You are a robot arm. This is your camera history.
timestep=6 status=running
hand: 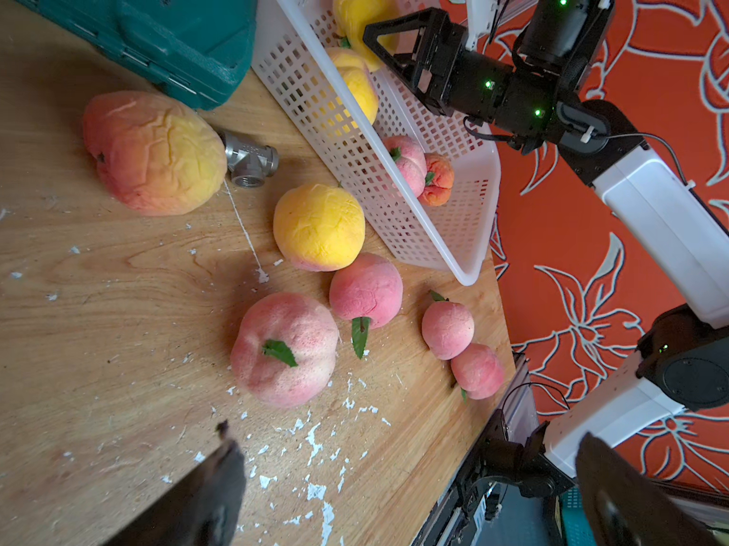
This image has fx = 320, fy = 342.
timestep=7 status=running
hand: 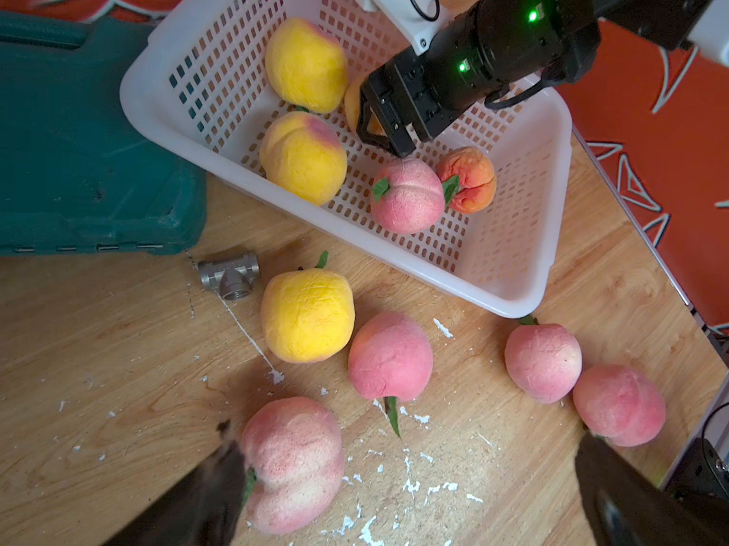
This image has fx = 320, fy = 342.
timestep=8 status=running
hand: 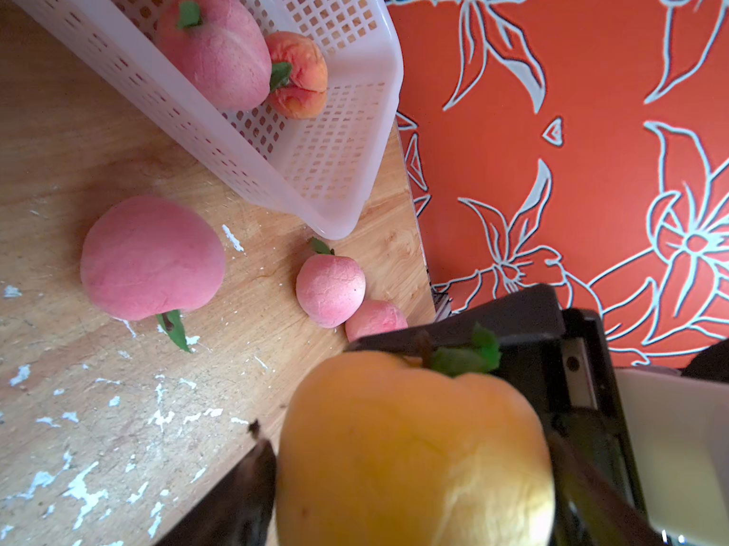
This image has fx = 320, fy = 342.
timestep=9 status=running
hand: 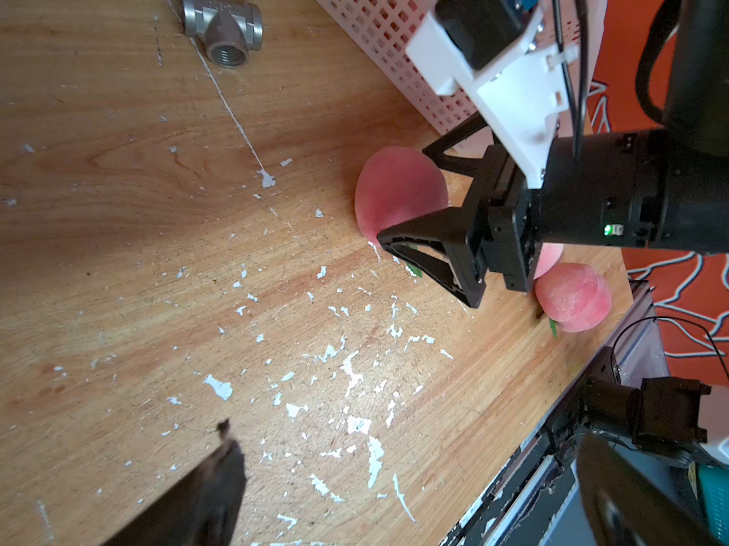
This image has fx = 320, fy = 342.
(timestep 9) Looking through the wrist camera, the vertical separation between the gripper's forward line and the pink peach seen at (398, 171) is 5 cm up.
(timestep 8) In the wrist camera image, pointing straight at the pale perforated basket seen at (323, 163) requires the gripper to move up.
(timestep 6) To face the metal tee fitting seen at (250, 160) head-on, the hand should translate 13 cm to the left and 5 cm up.
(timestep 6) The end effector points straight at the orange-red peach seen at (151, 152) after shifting 15 cm to the left and 6 cm up.
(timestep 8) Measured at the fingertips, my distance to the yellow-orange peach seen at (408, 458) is 3 cm.
